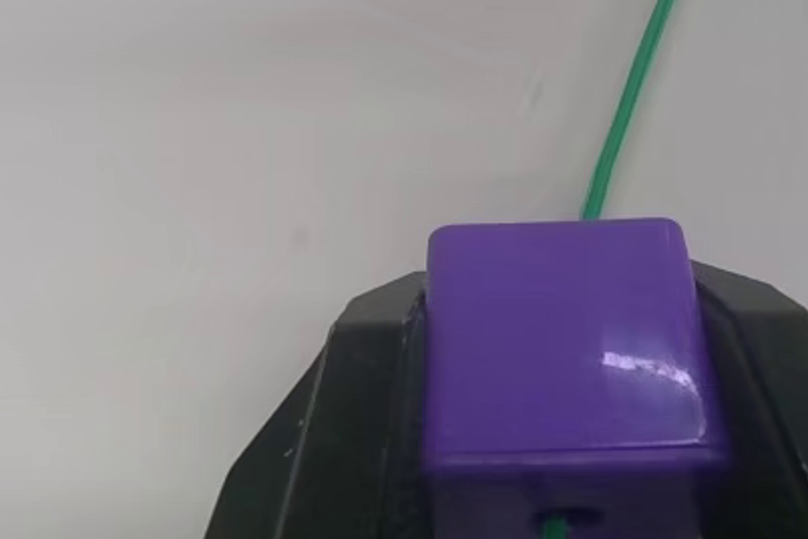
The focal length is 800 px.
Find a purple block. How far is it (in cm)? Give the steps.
Pixel: (569, 403)
Opposite edges: (426, 400), (715, 390)
Size in the image = sqrt((715 - 426)^2 + (400 - 390)^2) = 289 px
True size ≈ 2.8 cm
Depth = focal length * true size / size in the image = 800 * 2.8 / 289 = 7.8 cm
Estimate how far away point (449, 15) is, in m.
0.142
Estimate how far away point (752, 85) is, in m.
0.125
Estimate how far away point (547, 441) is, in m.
0.072
